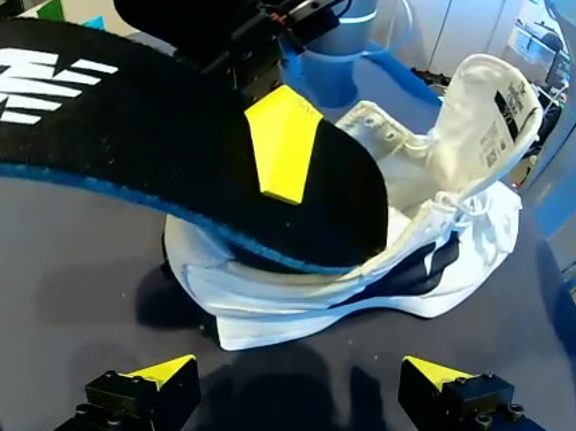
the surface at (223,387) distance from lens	16.2 cm
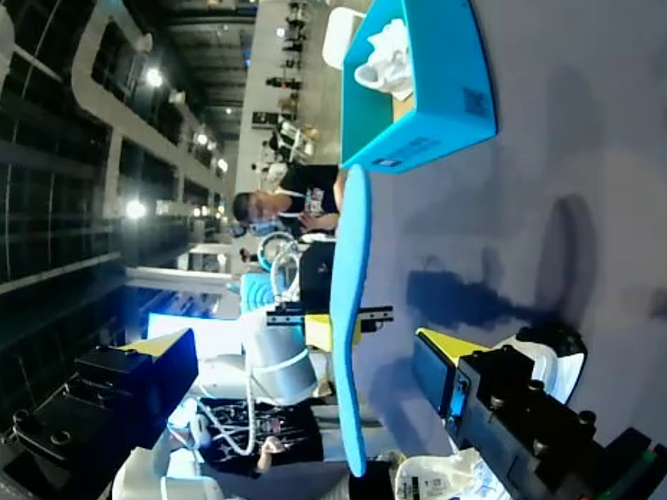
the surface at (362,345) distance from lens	92.2 cm
